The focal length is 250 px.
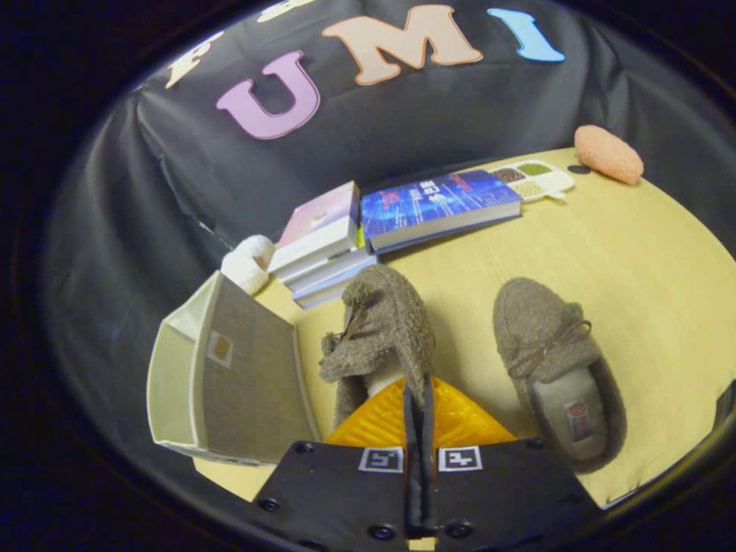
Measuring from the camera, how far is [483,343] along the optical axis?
0.823 ft

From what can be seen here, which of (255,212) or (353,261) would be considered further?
(255,212)

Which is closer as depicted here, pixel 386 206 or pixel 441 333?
pixel 441 333

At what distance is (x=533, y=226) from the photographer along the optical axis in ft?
1.135

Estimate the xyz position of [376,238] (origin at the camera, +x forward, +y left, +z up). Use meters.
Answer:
(0.391, -0.011, 0.068)

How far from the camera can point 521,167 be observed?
0.466 metres

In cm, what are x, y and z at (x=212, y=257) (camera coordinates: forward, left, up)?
(85.4, 62.1, 8.6)

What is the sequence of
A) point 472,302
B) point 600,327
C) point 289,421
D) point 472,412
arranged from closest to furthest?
1. point 472,412
2. point 600,327
3. point 289,421
4. point 472,302

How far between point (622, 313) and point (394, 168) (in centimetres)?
70.4

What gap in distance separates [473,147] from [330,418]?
0.802 metres

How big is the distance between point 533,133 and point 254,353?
2.902 ft

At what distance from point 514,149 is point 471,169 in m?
0.176

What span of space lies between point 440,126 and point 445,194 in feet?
1.154

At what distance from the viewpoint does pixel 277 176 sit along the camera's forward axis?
71.6 cm

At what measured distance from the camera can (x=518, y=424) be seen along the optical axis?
164 millimetres

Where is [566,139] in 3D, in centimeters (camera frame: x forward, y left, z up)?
(47.7, -56.7, 50.9)

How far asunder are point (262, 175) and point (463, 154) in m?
0.628

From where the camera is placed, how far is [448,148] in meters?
0.621

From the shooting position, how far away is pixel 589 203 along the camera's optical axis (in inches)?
12.60

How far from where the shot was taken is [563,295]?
9.35 inches

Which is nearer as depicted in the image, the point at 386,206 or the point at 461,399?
the point at 461,399

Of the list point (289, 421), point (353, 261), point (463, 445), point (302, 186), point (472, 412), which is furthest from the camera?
point (302, 186)

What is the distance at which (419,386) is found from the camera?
4.63 inches
